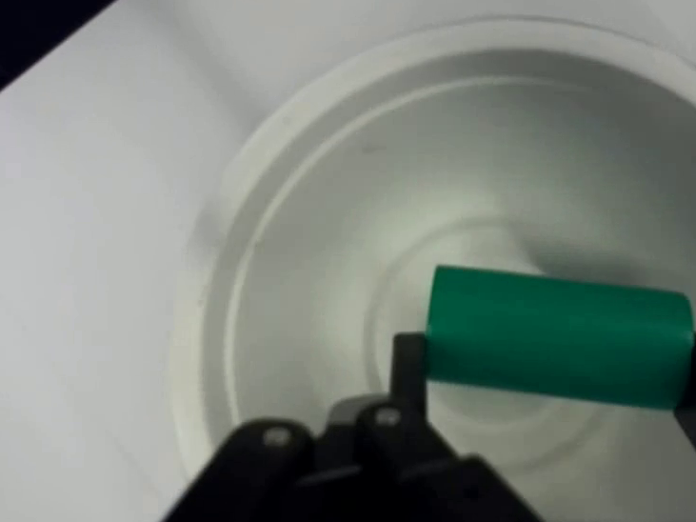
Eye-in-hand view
Pixel (146, 274) and the green cylinder at (560, 335) sit about 13.4 centimeters from each other.
The depth of the white bowl at (512, 135) is 18.1 centimeters.
The distance from the white bowl at (512, 135) to pixel (606, 340) is 6.0 centimeters.
Of pixel (317, 319) and the green cylinder at (560, 335), the one in front from the camera's view is the green cylinder at (560, 335).
In this image, pixel (170, 446) is behind pixel (320, 119) by roughly 5.8 centimeters.
Going straight from pixel (317, 319) to pixel (361, 253) covers 2.3 centimeters.
